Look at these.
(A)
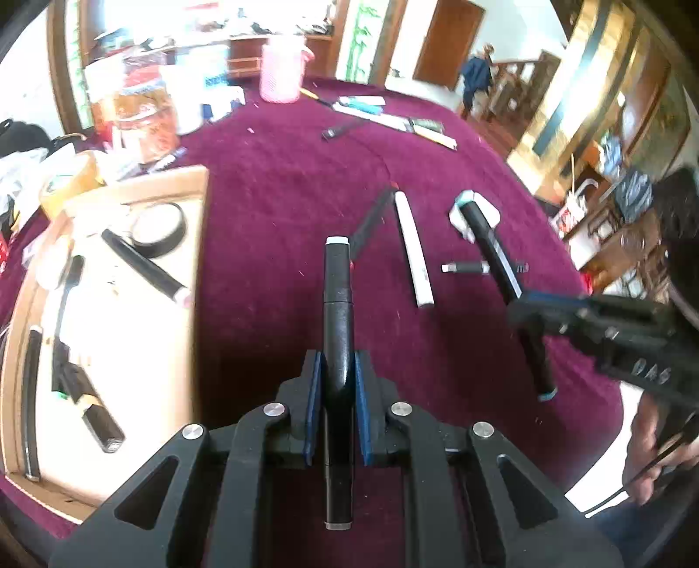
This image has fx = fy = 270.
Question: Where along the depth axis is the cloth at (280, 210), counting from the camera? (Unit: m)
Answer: Approximately 0.267m

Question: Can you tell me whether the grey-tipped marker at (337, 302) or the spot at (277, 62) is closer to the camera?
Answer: The grey-tipped marker at (337, 302)

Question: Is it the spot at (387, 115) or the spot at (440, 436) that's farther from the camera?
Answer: The spot at (387, 115)

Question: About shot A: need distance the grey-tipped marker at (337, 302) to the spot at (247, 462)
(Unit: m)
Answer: Approximately 0.081m

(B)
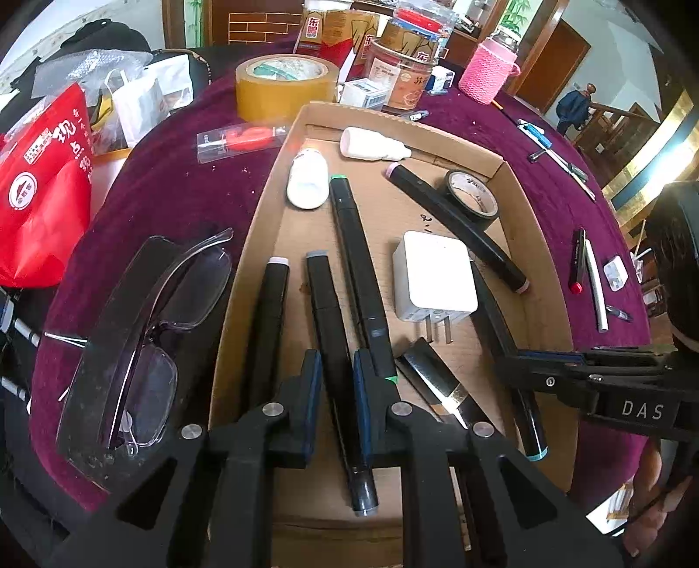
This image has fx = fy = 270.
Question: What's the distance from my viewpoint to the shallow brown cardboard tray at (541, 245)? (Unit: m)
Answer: Approximately 0.170m

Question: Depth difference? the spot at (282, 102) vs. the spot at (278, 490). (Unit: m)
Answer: Approximately 0.094m

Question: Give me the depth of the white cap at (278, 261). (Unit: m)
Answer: Approximately 0.147m

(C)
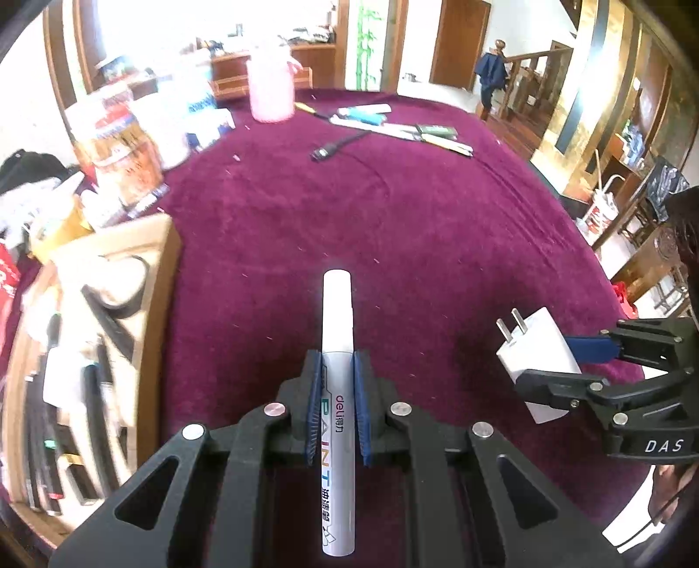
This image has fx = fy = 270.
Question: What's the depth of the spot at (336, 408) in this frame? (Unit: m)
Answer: Approximately 0.106m

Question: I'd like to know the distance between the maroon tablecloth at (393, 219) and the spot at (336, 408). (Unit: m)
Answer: Approximately 0.216m

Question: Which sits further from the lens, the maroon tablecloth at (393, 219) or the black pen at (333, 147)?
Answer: The black pen

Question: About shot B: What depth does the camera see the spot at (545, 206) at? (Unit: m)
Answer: Approximately 0.278m

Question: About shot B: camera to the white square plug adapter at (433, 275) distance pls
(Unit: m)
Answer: Approximately 0.144m

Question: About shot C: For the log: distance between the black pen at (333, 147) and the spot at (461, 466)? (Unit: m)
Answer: Approximately 0.382m

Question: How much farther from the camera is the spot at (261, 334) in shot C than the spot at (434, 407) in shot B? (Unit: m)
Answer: 0.069m

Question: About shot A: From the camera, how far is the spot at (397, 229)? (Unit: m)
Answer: Approximately 0.282m

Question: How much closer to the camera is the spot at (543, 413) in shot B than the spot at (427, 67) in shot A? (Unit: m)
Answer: 3.219m

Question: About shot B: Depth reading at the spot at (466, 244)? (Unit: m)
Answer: Approximately 0.189m

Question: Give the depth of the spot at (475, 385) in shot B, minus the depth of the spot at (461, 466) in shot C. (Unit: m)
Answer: 0.083m

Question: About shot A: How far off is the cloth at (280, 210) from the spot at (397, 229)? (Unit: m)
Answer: Approximately 0.126m

